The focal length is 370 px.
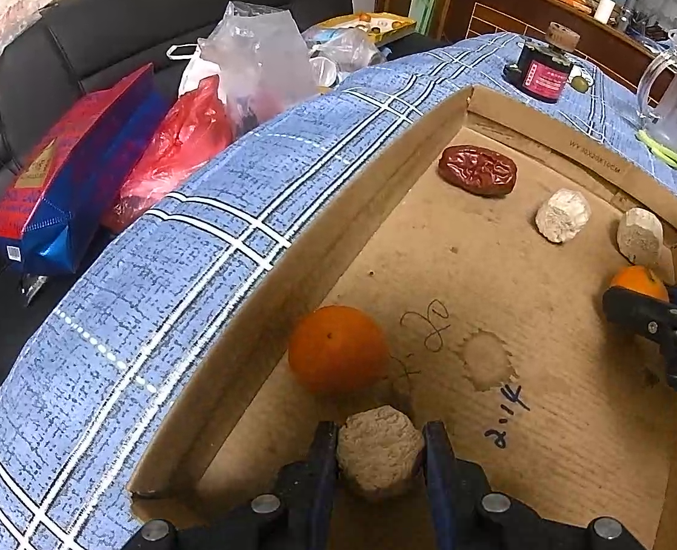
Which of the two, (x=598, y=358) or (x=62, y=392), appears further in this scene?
(x=598, y=358)

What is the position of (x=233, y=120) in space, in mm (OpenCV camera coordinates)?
(-192, -280, 614)

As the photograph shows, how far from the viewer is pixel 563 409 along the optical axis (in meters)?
0.128

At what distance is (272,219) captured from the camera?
17.3 centimetres

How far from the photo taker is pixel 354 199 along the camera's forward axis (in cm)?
15.4

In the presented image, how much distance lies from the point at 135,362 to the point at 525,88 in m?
0.409

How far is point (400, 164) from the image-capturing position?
0.183m

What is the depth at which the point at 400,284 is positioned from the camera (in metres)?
0.163

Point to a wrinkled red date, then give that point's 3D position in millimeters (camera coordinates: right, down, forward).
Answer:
[477, 170], at (75, -60, 190)

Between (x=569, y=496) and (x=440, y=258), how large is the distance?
122mm

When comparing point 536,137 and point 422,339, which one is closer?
point 422,339

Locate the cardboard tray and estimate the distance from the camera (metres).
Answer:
(238, 344), 0.114 metres

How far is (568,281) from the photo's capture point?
170 millimetres

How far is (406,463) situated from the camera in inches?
3.89

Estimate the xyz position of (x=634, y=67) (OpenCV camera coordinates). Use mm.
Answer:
(697, -570, 602)

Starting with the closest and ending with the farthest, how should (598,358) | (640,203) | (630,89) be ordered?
(598,358) → (640,203) → (630,89)

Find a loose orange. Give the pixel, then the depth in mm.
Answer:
(338, 347), 117 mm

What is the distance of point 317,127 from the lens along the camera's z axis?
22.6cm

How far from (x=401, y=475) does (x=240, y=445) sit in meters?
0.059

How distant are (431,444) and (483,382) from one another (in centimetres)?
5.0

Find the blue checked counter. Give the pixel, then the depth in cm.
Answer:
(141, 302), 13.9 cm
